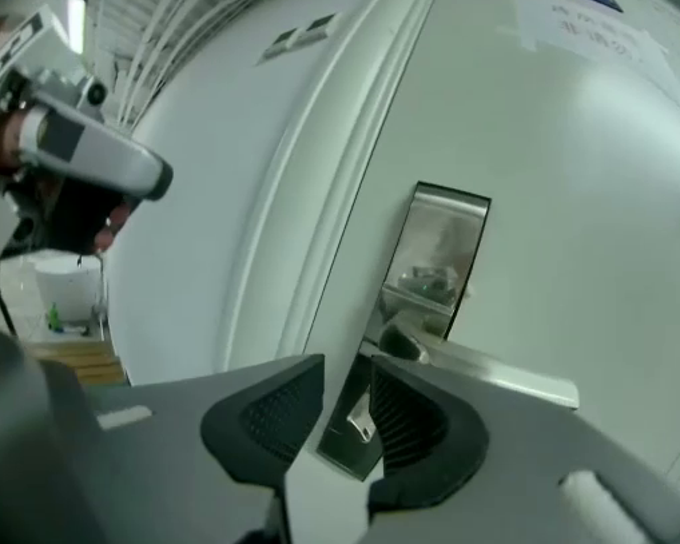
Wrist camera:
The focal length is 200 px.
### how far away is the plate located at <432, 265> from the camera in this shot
Approximately 15.8cm.

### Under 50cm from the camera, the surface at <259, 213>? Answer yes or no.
yes

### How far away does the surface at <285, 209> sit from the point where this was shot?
Maybe 21.9cm.

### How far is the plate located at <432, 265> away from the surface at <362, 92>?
Around 22.1cm.

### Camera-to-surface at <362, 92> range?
That's 19.3cm.

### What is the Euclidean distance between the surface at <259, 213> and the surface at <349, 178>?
Close to 11.2cm.

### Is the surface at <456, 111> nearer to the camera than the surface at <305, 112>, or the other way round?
The nearer one is the surface at <456, 111>.

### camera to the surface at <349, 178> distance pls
Close to 20.3cm.

